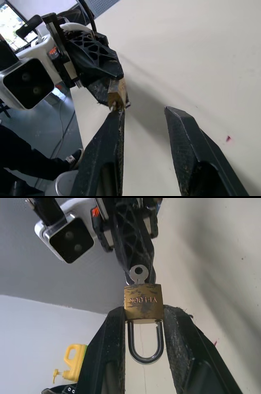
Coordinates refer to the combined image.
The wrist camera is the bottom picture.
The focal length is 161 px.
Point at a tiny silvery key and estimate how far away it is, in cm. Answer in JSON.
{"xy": [139, 275], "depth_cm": 11.5}
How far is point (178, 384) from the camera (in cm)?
7.0
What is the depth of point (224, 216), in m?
0.196
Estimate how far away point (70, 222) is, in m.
0.152
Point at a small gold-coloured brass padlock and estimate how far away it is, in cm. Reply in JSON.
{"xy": [142, 301], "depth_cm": 9.6}
